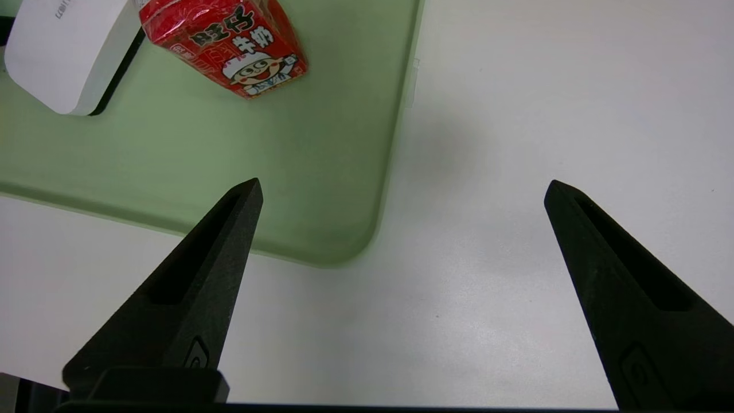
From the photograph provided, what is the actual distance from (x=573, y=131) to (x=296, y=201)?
0.177 meters

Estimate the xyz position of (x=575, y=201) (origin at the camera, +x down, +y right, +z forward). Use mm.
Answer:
(-2, 57, 103)

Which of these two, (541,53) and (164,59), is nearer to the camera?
(541,53)

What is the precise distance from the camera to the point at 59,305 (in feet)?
0.901

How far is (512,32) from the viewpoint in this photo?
0.223 metres

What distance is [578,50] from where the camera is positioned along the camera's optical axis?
0.720 feet

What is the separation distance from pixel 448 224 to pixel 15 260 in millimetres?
320

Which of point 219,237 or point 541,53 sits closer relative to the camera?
point 219,237

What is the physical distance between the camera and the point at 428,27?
229 mm

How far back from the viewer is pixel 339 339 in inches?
9.81

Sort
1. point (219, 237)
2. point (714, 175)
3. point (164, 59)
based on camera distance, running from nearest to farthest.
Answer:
point (219, 237) < point (714, 175) < point (164, 59)

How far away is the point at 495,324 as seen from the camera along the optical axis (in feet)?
0.773

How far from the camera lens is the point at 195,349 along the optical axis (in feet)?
0.240

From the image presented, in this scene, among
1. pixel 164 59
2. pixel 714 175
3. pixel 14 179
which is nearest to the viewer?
pixel 714 175

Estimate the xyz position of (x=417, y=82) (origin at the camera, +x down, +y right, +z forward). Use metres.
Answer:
(-0.079, 0.029, 0.232)

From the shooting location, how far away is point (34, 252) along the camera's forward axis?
27.4 cm

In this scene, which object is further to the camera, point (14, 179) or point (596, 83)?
point (14, 179)

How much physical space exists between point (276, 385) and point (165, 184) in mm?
158

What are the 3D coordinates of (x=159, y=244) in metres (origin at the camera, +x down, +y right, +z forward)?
(0.025, -0.149, 0.261)

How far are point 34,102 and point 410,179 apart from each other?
273 mm

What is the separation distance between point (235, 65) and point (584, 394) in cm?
28.3

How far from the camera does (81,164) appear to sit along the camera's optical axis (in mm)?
263

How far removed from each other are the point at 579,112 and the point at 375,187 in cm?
13.1
